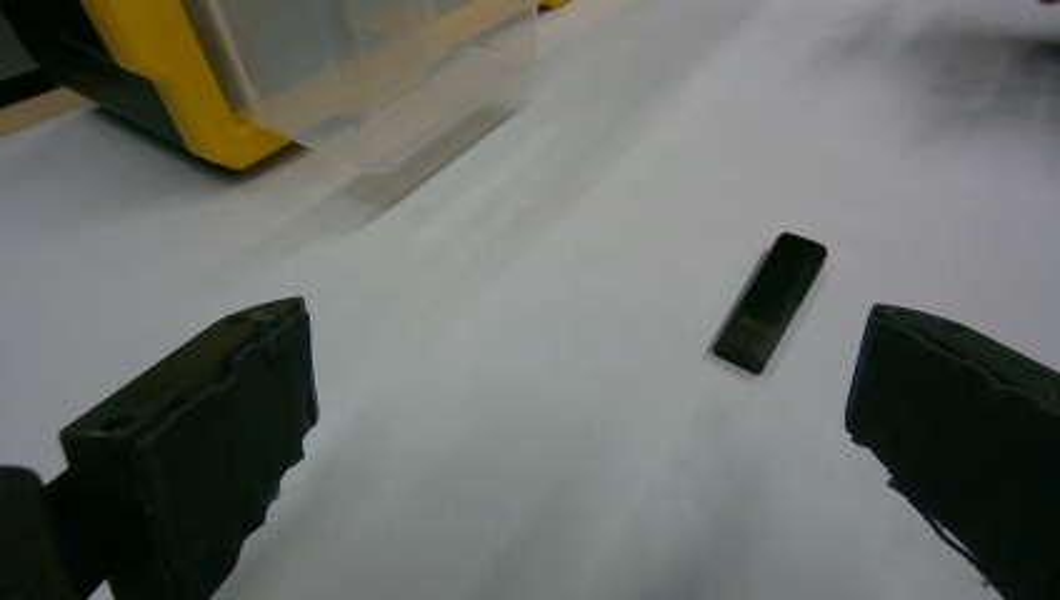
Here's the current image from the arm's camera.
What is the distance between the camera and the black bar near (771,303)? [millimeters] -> about 179 millimeters
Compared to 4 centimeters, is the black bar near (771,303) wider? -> no
